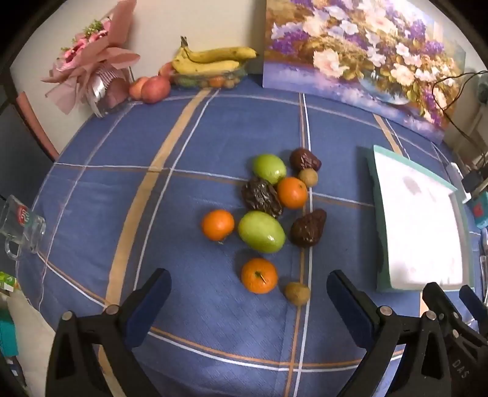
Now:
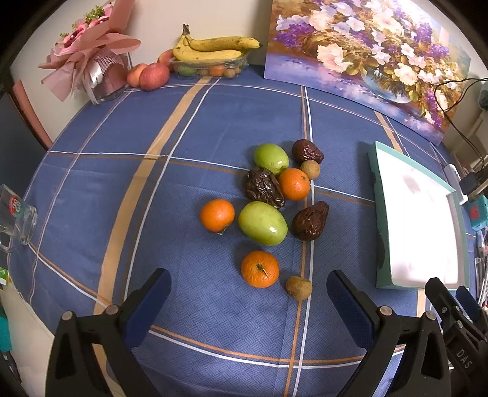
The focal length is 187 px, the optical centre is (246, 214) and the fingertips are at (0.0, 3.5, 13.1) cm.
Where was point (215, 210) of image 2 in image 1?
[216, 220]
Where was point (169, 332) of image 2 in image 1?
[172, 335]
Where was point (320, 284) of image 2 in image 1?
[319, 288]
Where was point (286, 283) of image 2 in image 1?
[285, 289]
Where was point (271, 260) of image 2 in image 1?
[269, 267]
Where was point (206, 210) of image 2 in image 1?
[207, 220]
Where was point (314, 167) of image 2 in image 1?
[312, 175]
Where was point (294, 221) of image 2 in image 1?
[292, 229]
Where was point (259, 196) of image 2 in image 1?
[258, 206]
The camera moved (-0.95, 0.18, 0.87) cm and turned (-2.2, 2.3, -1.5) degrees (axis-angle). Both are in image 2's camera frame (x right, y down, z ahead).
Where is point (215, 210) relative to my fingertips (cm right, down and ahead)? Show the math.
Match in image 1: (216, 220)
Lens distortion: small
Without the rotation = (216, 220) rotated by (2.2, -2.3, 1.5) degrees = (208, 212)
Shift in x = 208 - 215 = -7 px, too small to triangulate
Estimated depth: about 18.0 cm
Right of the camera = (x - centre x) * depth / focal length = (215 - 246) * 18.0 / 187 = -3.0 cm
Down from the camera = (y - centre y) * depth / focal length = (210 - 214) * 18.0 / 187 = -0.4 cm
From the fingertips = (right, down, depth) - fingertips = (-3.0, -0.4, 18.0) - (0.0, 3.5, 13.1) = (-3.0, -3.9, 4.9) cm
If I closed now, would that point be between the fingertips? no
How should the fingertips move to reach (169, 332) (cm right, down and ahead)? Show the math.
Match in image 1: (172, 335)
Lens distortion: too large to triangulate
Estimated depth: about 15.4 cm
Right of the camera: about -8.1 cm
Down from the camera: about 12.2 cm
From the fingertips = (right, down, depth) - fingertips = (-8.1, 12.2, 15.4) - (0.0, 3.5, 13.1) = (-8.1, 8.7, 2.3) cm
If I closed now, would that point be between the fingertips? no
